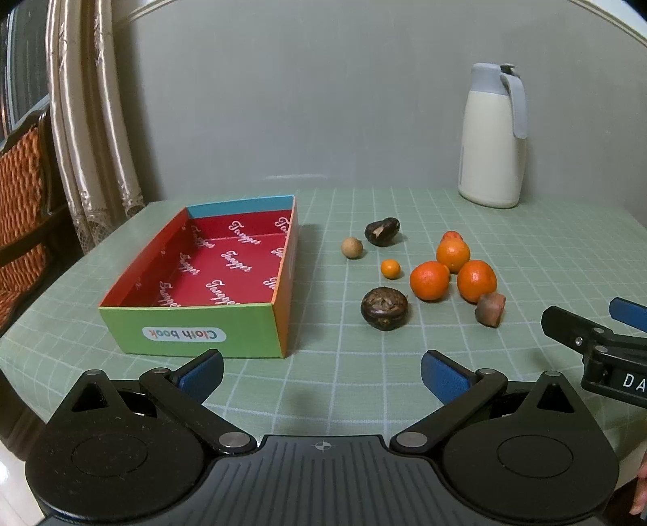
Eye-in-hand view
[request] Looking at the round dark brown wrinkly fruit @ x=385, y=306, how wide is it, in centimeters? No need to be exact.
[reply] 4 centimeters
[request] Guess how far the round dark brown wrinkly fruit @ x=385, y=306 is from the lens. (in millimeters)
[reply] 256 millimeters
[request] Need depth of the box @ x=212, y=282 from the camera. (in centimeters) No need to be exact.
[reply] 34 centimeters
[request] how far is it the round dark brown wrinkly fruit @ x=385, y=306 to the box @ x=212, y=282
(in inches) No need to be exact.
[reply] 8 inches
